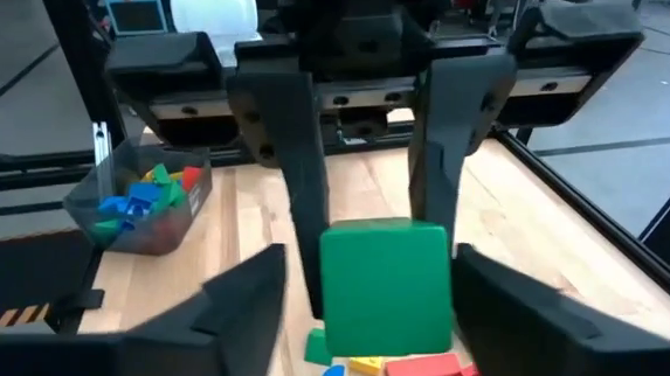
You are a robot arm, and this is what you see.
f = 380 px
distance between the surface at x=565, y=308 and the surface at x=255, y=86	10.4 cm
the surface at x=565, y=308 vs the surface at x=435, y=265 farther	the surface at x=435, y=265
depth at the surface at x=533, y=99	17.0 cm
